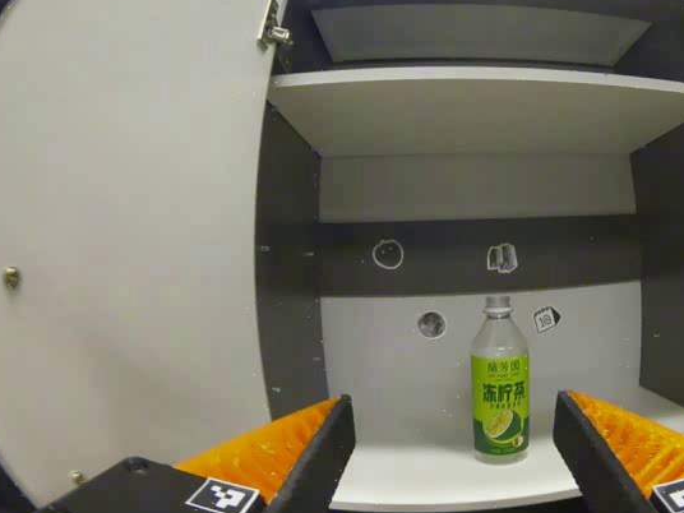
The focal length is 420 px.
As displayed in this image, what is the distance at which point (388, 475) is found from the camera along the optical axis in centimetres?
38.5

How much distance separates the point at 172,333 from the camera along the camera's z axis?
0.204 m

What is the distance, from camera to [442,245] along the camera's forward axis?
54.0cm

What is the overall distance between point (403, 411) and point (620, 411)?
0.480 m

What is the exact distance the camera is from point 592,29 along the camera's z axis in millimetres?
378

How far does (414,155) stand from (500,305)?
0.284 meters

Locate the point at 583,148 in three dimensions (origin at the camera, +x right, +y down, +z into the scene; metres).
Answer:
(0.334, -0.171, 0.472)

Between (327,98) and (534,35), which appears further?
(534,35)

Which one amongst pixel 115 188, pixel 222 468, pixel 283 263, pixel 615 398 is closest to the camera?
pixel 222 468

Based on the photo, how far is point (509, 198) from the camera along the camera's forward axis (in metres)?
0.522

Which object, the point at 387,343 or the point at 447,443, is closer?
the point at 447,443

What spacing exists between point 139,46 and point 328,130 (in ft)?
1.019

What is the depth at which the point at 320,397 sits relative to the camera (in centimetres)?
53.0

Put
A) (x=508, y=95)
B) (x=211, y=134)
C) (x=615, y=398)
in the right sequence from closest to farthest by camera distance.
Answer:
(x=211, y=134) → (x=508, y=95) → (x=615, y=398)

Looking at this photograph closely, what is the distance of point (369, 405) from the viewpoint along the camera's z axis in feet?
1.844

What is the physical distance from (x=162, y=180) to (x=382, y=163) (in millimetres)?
400

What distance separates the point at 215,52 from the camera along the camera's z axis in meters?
0.225

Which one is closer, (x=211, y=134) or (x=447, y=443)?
(x=211, y=134)

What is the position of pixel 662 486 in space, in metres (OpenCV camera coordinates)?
(0.072, 0.072, 0.062)

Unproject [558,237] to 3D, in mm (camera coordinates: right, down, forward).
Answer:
(303, -26, 511)

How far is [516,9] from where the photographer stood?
36.6cm

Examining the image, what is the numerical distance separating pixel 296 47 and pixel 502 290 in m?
0.440

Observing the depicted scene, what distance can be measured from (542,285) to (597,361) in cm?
17.2
